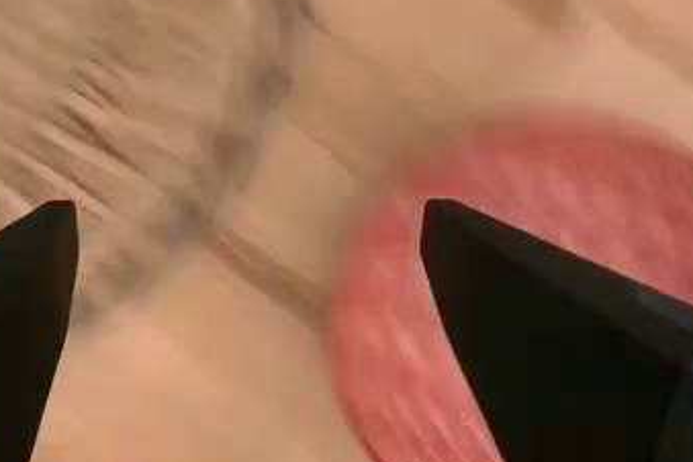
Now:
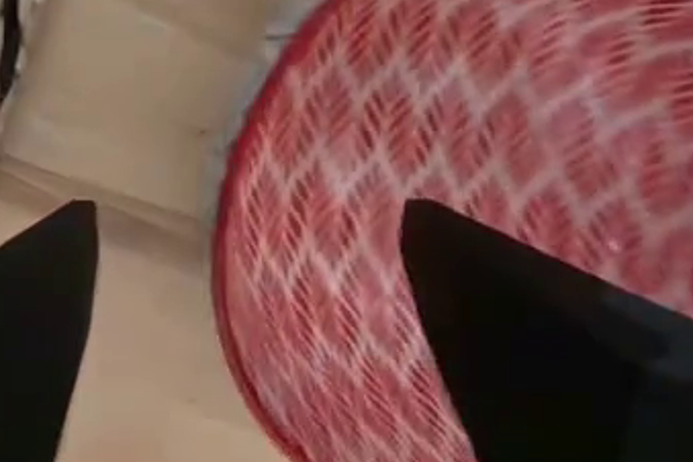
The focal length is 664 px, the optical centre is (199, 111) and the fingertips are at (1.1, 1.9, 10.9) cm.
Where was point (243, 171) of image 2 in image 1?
[363, 269]
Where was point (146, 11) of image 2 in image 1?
[324, 148]
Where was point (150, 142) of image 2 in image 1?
[301, 229]
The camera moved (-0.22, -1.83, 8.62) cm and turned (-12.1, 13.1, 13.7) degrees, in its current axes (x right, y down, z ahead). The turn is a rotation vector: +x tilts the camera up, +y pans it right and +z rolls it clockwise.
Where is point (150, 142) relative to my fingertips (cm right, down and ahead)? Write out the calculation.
Same point in image 1: (301, 229)
Lens distortion: small
Corrected for the turn = (301, 229) rotated by (12.1, -13.1, -13.7) degrees = (157, 79)
Parallax in y = 79 - 142 = -63 px
Pixels from centre = 79 - 111 = -32 px
Depth = (focal length · move down - pixels from centre · move ahead) / parallax = (664 · (-1.83) - (-32) · 8.62) / (-63) = (-1215.12 - (-275.84)) / (-63) = -939.28 / (-63) = 14.9 cm
Right of the camera = (x - centre x) · depth / focal length = (150 - 199) · 14.9 / 664 = -1.1 cm
Down from the camera = (y - centre y) · depth / focal length = (142 - 111) · 14.9 / 664 = 0.7 cm
From the fingertips = (right, down, depth) - fingertips = (-1.1, 0.7, 14.9) - (1.1, 1.9, 10.9) = (-2.2, -1.2, 4.0) cm
Between the fingers? no
